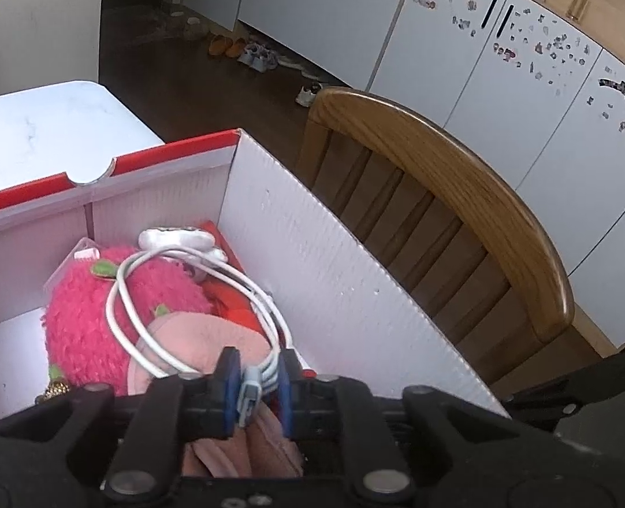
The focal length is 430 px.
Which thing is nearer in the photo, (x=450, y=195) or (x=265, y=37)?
(x=450, y=195)

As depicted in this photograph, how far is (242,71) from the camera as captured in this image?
206.6cm

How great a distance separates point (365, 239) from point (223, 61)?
1.850 m

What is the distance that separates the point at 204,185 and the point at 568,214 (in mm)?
1521

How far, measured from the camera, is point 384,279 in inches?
7.84

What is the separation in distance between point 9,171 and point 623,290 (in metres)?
1.777

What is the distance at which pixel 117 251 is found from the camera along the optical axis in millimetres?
198

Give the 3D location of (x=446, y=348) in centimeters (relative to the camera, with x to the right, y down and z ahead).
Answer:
(6.0, 4.1, 18.2)

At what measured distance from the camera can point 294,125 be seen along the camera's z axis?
184.0 centimetres

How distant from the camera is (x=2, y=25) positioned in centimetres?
72.5

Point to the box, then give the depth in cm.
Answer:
[328, 263], 22.3 cm

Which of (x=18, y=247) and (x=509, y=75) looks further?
(x=509, y=75)

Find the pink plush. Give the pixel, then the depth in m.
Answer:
(82,316), 0.175 m

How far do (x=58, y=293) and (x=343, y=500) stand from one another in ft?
0.618

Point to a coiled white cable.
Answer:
(178, 309)

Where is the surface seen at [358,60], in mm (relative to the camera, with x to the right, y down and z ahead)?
(216, -840, 1743)

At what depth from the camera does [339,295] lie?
0.224 m

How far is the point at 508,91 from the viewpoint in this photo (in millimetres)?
1366

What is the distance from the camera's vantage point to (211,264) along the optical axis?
23.8cm

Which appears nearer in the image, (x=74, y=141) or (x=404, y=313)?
(x=404, y=313)
